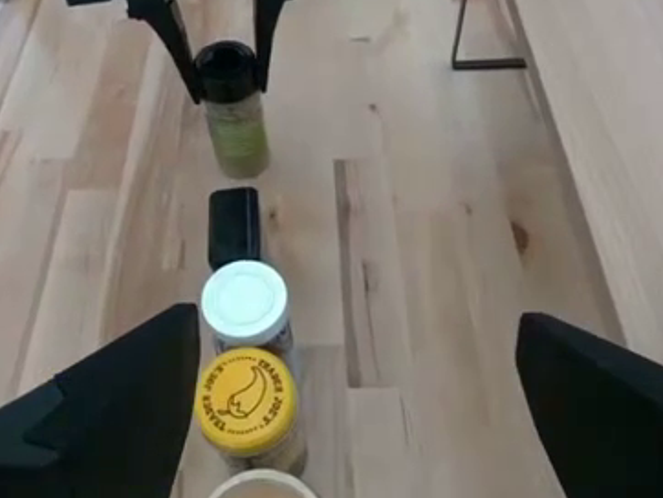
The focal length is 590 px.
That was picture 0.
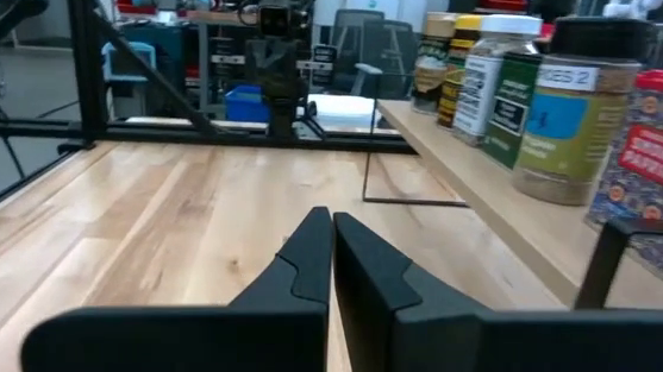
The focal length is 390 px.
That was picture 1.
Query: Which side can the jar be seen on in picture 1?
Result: Right.
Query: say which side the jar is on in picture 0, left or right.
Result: Left.
